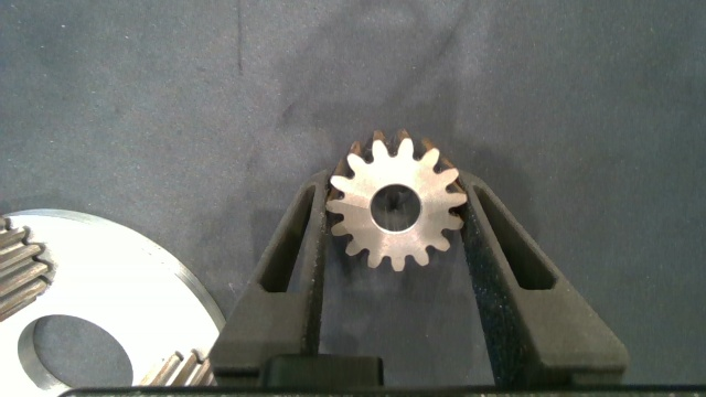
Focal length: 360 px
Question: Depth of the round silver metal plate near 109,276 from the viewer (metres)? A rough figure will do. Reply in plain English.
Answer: It's roughly 0.14 m from the lens.

